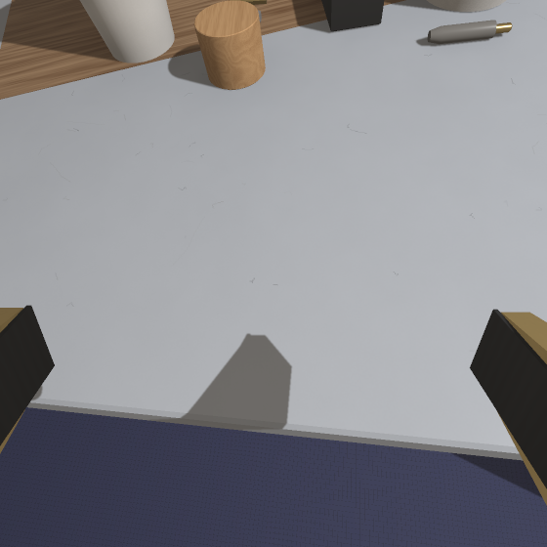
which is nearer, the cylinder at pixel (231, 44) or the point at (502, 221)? point at (502, 221)
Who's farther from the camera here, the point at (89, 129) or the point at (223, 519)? point at (223, 519)
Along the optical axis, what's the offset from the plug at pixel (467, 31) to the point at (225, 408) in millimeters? -89
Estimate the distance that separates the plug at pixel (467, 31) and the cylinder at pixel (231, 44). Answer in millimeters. 153
